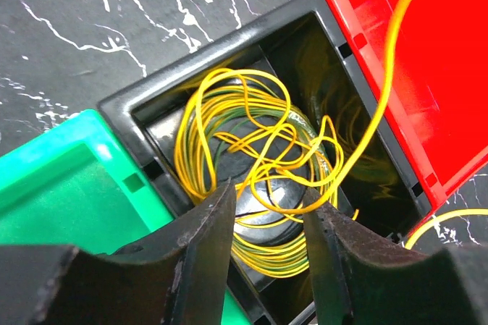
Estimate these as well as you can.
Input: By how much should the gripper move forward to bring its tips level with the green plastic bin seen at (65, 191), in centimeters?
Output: 2.1 centimeters ahead.
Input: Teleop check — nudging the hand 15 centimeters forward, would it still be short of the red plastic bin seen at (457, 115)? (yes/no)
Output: no
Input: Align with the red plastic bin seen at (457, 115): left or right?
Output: I'd say right.
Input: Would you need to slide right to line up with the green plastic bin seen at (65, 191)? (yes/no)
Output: no
